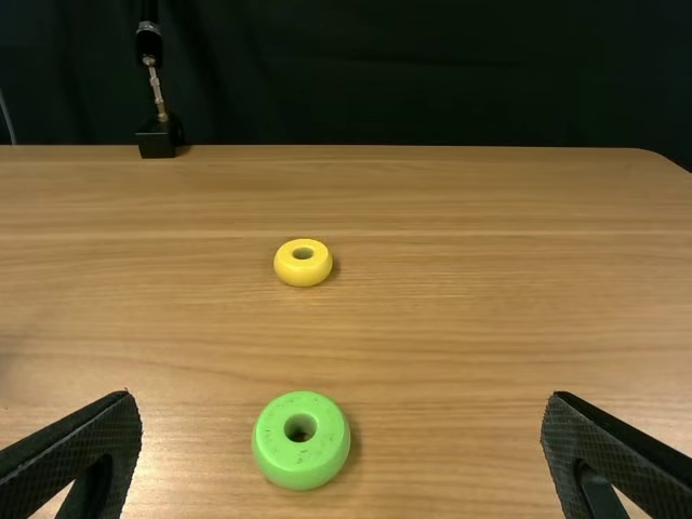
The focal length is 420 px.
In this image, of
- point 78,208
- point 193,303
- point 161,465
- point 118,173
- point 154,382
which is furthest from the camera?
point 118,173

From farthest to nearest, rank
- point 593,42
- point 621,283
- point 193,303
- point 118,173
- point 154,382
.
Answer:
1. point 593,42
2. point 118,173
3. point 621,283
4. point 193,303
5. point 154,382

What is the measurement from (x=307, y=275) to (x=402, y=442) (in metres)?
0.150

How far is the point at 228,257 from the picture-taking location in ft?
1.255

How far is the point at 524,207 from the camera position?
18.22 inches

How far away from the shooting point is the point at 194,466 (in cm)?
22.8

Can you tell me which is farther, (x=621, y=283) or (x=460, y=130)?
(x=460, y=130)

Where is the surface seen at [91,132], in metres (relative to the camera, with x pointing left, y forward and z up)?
(0.421, 0.707, 0.220)

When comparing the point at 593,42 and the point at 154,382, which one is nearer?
the point at 154,382

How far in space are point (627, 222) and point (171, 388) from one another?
0.466m

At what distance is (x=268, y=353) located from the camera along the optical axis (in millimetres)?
293

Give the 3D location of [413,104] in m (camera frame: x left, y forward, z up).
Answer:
(-0.116, 0.656, 0.246)

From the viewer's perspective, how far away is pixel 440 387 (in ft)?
0.892

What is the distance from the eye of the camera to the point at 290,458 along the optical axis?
21.1 cm

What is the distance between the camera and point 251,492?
0.218 meters

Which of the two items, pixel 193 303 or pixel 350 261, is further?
pixel 350 261

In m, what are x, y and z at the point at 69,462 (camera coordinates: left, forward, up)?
(0.047, 0.072, -0.035)

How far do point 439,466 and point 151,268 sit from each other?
0.282 meters

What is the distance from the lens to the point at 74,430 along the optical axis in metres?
0.074

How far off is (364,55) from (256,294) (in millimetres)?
447

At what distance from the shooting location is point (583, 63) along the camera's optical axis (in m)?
0.609

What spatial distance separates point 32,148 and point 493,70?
0.673 metres

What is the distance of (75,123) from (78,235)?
403mm
